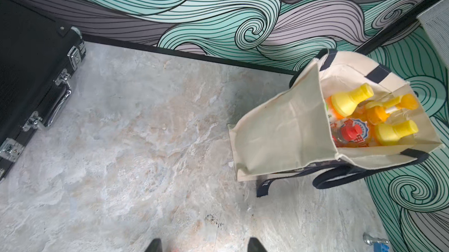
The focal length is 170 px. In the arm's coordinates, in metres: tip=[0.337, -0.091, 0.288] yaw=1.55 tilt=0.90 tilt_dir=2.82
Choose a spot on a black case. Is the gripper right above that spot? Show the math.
Black case: pixel (1, 82)
Where the gripper would land: (154, 227)
Offset right in the picture ≈ -0.261 m
Offset up in the picture ≈ 0.201 m
Picture right, in the arm's axes = (cos(yaw), sin(yaw)) = (cos(1.55), sin(1.55)) = (0.021, 1.000)
Picture up, in the arm's axes = (-sin(yaw), cos(yaw)) = (-1.000, 0.021)
Move = offset right × picture right + offset up × picture up = -0.261 × (0.021, 1.000) + 0.201 × (-1.000, 0.021) = (-0.206, -0.257) m
New position = tip + move = (0.337, -0.091) + (-0.206, -0.257) = (0.131, -0.348) m
Length of the move = √((-0.206)² + (-0.257)²) = 0.329 m
Lined up (within 0.02 m)? 0.329 ≥ 0.02, so no
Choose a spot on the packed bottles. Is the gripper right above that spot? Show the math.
Packed bottles: pixel (353, 98)
Where the gripper would land: (154, 227)
Offset right in the picture ≈ 0.346 m
Offset up in the picture ≈ 0.224 m
Picture right, in the arm's axes = (cos(yaw), sin(yaw)) = (cos(1.55), sin(1.55)) = (0.021, 1.000)
Picture up, in the arm's axes = (-sin(yaw), cos(yaw)) = (-1.000, 0.021)
Move = offset right × picture right + offset up × picture up = 0.346 × (0.021, 1.000) + 0.224 × (-1.000, 0.021) = (-0.217, 0.351) m
New position = tip + move = (0.337, -0.091) + (-0.217, 0.351) = (0.120, 0.260) m
Length of the move = √((-0.217)² + 0.351²) = 0.413 m
Lined up (within 0.02 m)? 0.413 ≥ 0.02, so no
